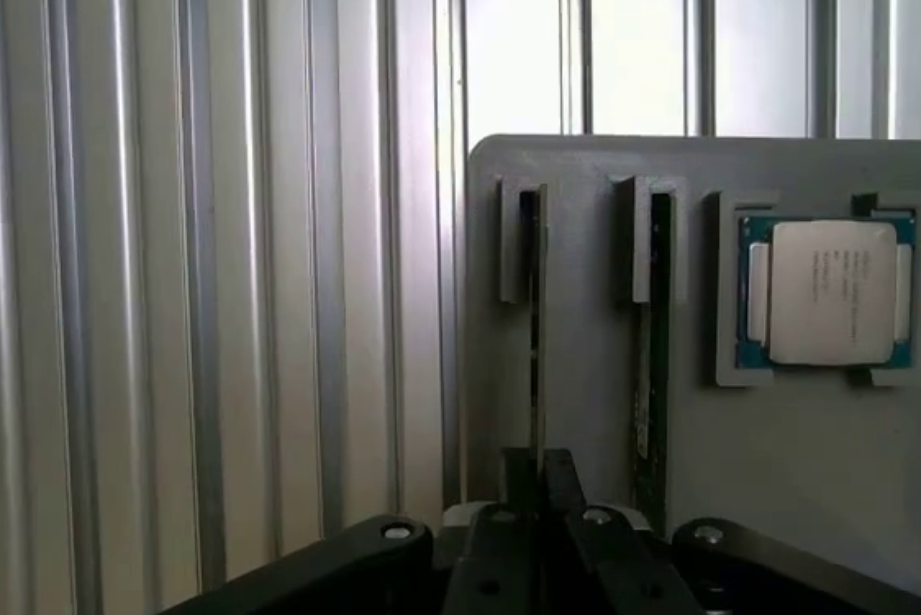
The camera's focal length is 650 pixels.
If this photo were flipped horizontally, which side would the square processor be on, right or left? left
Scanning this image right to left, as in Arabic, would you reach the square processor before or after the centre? before
